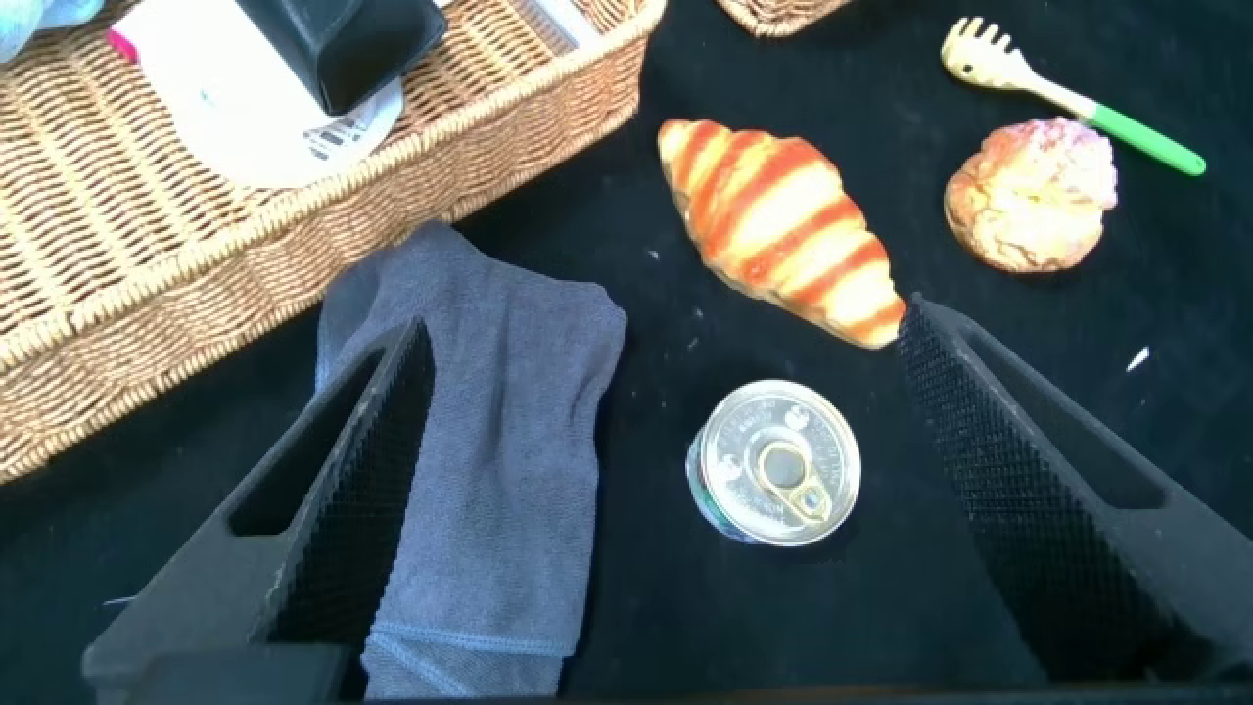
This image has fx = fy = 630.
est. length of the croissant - 122 millimetres
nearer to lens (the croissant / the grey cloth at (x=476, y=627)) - the grey cloth
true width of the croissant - 72 millimetres
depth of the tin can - 255 millimetres
